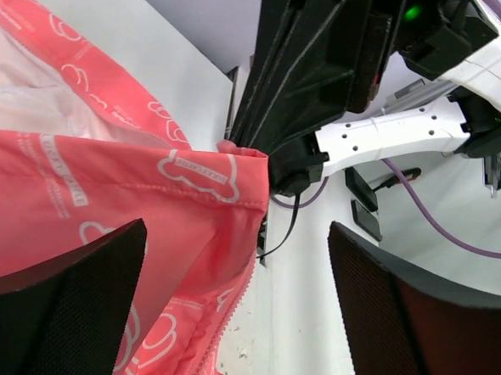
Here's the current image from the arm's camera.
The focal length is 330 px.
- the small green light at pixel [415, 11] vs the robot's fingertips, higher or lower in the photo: Higher.
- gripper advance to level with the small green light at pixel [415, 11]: 6.2in.
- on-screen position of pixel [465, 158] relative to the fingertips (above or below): Above.
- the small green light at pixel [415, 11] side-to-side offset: Right 4.6in.
